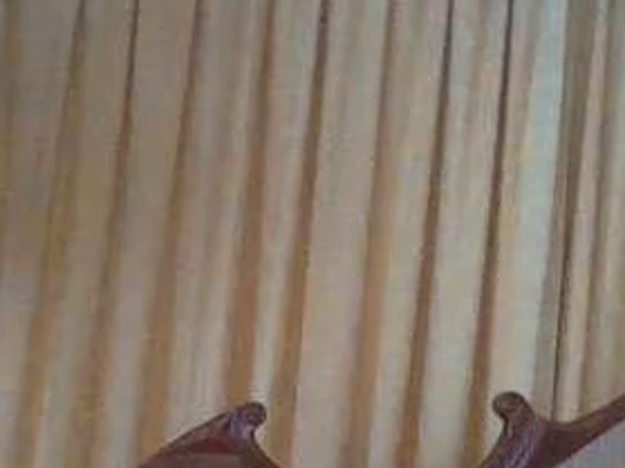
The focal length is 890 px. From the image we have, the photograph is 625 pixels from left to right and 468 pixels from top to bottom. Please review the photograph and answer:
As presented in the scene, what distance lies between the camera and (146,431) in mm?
2380

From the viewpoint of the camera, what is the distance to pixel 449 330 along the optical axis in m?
2.407

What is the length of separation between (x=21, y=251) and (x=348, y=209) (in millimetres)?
917

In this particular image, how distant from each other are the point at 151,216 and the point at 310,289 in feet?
1.598

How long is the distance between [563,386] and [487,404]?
0.238m

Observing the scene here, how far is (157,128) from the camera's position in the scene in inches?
98.28

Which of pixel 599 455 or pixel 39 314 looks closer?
pixel 599 455

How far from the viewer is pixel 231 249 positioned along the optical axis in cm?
244.6

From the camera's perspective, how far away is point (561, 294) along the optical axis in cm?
246.0

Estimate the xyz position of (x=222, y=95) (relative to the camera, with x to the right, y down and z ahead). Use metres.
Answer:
(-0.252, -0.380, 2.513)

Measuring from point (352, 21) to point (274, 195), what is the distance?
529mm

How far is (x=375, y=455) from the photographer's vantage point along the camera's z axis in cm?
238.4

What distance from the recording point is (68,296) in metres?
2.428

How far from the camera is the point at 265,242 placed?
8.044 ft

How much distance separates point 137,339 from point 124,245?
0.265 meters

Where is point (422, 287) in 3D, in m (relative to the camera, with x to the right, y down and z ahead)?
(0.297, 0.150, 2.444)

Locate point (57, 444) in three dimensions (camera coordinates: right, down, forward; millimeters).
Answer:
(-718, 587, 2386)

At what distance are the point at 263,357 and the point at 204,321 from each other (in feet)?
0.618

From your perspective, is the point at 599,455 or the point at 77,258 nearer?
the point at 599,455

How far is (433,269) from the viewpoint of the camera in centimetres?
244.1
